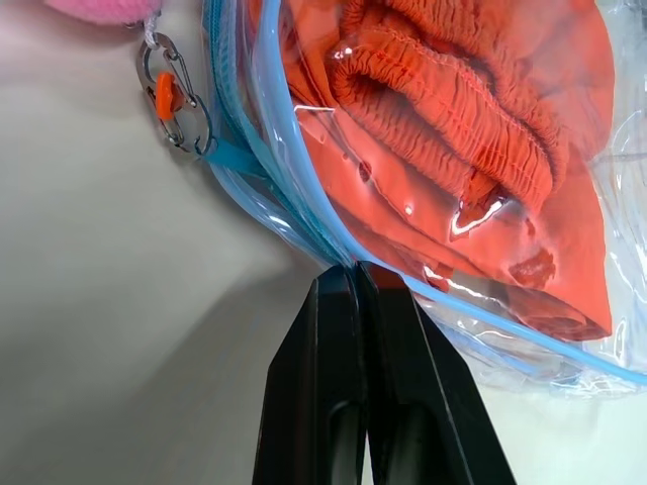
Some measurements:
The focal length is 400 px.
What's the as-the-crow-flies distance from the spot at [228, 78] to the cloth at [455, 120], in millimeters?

61 mm

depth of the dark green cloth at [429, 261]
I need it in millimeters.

dark green cloth not visible

